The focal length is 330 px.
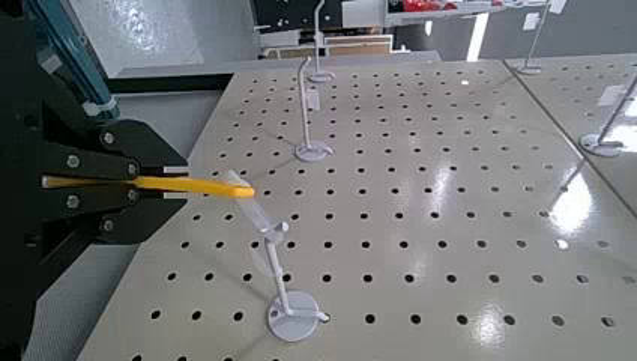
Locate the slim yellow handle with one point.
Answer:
(184,187)

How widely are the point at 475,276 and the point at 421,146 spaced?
149 millimetres

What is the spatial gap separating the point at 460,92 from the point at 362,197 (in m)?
0.226

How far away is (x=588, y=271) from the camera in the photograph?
0.222 meters

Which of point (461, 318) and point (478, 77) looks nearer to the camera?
point (461, 318)

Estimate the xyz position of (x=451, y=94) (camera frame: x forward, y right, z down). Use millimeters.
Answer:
(407, 165, -111)

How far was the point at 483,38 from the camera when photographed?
9.241ft

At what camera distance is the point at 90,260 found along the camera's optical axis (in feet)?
0.947

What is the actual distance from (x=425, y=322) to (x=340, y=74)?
36.1cm

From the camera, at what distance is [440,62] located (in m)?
0.475

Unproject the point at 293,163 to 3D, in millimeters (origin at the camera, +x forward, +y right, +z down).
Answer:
(328, -26, -20)

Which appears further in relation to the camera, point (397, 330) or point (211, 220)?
point (211, 220)

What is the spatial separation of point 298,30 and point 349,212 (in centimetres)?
409.7

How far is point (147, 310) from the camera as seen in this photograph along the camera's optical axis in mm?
223

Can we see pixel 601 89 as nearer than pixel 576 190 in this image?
No

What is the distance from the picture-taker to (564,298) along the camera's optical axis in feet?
0.687

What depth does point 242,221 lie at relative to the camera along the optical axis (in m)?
0.276

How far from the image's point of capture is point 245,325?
211mm
